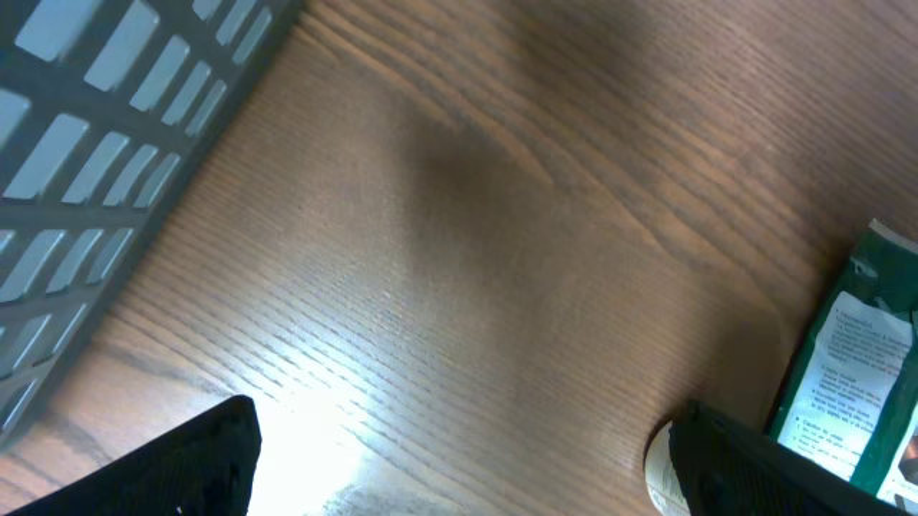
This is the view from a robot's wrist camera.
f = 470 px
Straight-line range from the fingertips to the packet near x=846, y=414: 28.5 cm.
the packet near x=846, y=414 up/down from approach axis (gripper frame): 12.6 cm down.
